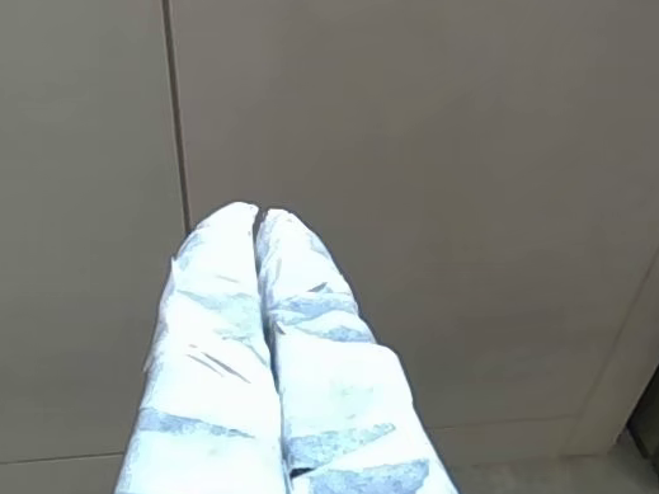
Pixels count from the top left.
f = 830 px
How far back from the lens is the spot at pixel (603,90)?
69.2 cm.
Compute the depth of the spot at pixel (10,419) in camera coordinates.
It's about 82.5 cm away.
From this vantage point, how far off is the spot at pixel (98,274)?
The spot at pixel (98,274) sits about 71.2 cm away.
